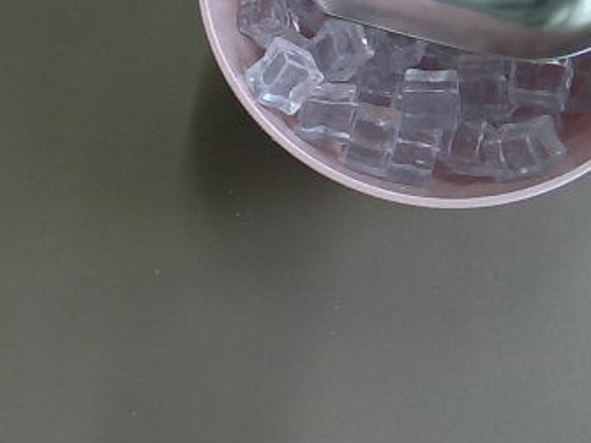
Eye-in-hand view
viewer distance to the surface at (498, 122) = 357mm
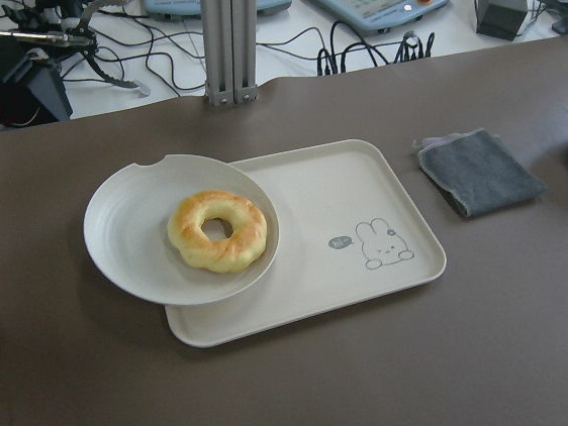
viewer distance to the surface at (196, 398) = 425mm
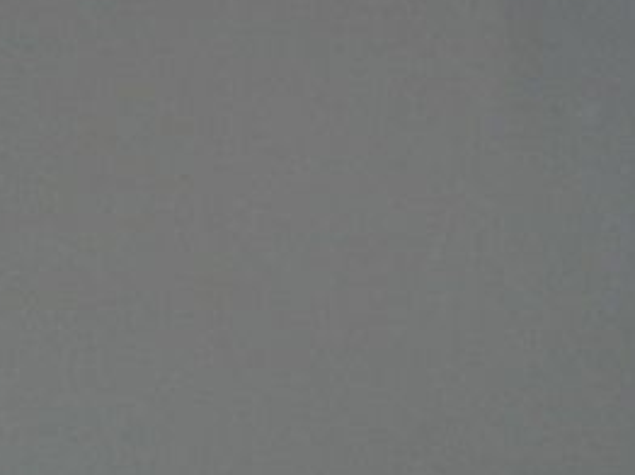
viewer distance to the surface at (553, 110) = 331mm
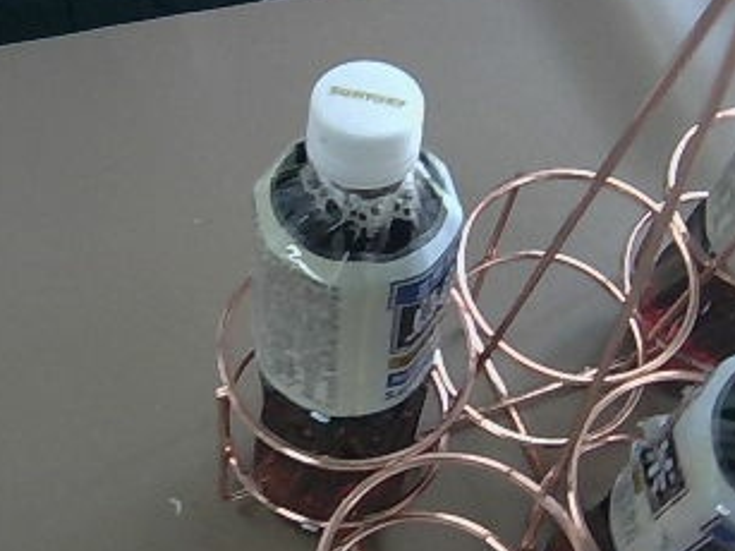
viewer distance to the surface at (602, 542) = 393mm
